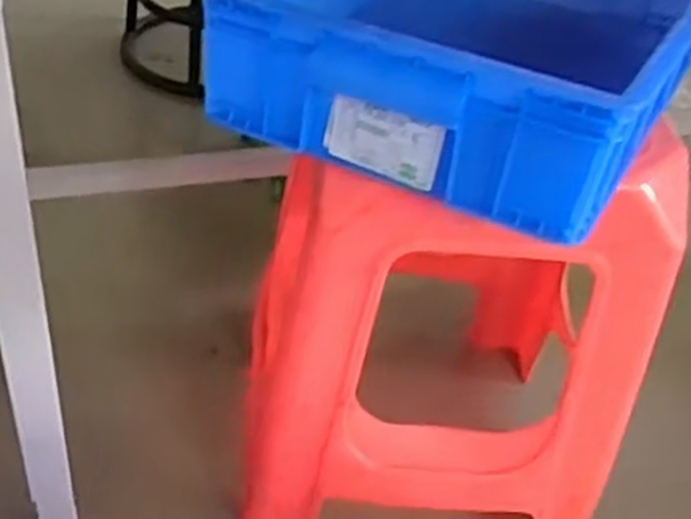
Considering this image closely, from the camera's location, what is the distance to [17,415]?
72.5cm

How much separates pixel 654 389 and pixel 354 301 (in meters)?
1.000

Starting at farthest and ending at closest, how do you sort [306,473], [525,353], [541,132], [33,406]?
[525,353]
[306,473]
[33,406]
[541,132]

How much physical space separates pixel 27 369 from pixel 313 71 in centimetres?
32.6

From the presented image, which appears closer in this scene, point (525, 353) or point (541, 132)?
point (541, 132)

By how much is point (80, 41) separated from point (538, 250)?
117.1 cm

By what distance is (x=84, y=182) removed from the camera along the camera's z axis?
1.271m

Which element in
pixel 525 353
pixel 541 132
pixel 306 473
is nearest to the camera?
pixel 541 132

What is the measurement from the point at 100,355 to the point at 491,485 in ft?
1.726

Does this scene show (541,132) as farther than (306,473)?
No

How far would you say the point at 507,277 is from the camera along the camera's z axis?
1.131 meters

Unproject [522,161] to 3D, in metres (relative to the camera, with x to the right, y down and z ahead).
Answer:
(0.107, -0.058, 0.593)

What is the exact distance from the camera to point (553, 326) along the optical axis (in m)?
1.103

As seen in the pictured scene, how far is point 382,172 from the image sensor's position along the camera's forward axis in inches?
25.54

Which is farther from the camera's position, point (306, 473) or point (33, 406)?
point (306, 473)

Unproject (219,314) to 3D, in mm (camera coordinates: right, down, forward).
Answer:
(-170, 75, 1199)

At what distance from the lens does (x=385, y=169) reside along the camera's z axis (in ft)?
2.127

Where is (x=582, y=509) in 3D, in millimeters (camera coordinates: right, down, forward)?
(226, 242, 886)

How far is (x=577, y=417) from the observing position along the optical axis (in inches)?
31.79

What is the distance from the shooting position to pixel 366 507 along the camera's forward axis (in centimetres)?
90.5

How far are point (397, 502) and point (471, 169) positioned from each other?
37.7 cm

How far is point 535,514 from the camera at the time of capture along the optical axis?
2.869 ft

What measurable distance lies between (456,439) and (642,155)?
295 millimetres
